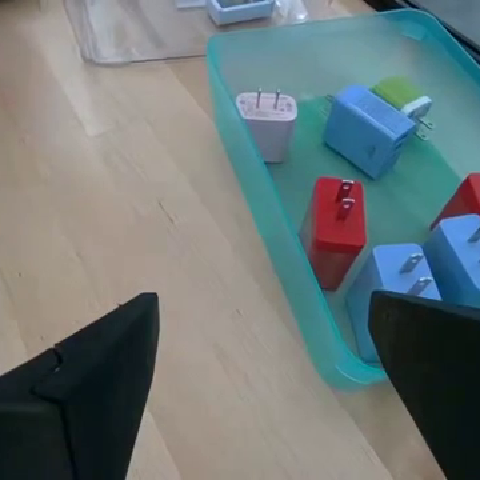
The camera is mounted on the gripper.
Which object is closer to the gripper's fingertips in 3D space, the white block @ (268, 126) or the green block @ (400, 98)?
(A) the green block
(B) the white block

B

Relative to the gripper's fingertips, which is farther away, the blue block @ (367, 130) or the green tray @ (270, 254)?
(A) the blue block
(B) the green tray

A

